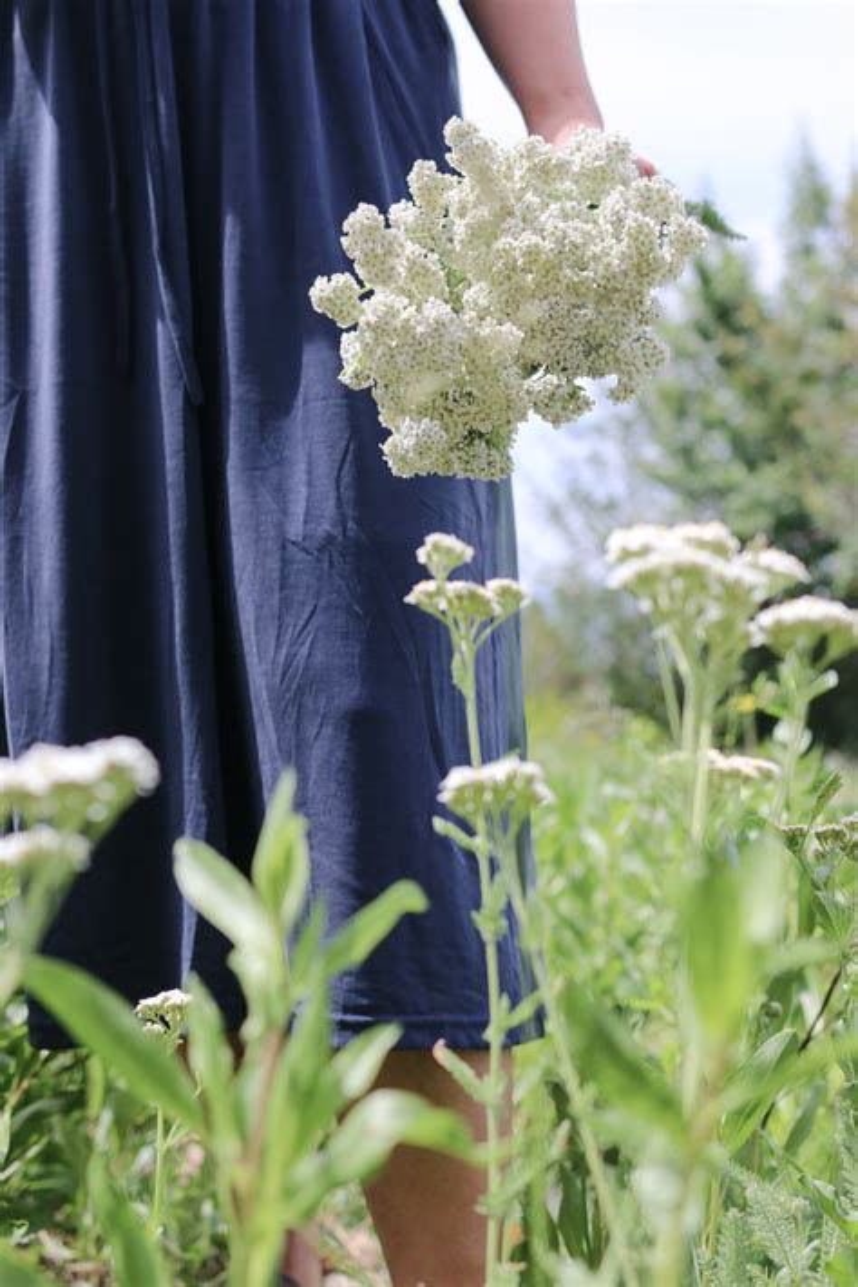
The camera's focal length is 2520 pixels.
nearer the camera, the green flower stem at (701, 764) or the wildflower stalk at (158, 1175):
The green flower stem
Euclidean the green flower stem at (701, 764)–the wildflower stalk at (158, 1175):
0.45 meters
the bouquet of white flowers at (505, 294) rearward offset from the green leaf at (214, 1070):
0.42 meters
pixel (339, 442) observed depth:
1.95 meters
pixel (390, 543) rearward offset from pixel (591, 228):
0.46 meters
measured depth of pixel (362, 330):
1.44 meters
